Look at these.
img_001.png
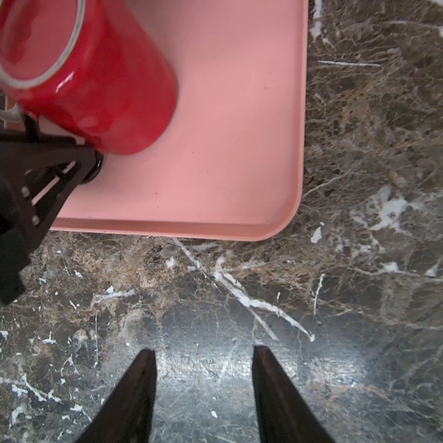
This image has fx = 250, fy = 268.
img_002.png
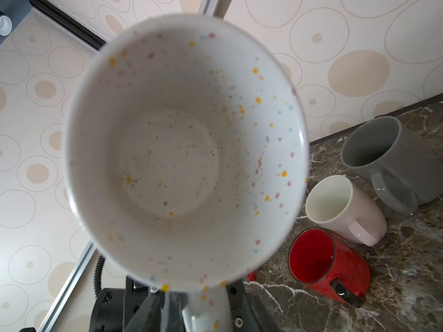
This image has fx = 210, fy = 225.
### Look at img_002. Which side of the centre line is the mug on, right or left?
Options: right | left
right

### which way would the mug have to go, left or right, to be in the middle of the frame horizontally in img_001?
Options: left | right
right

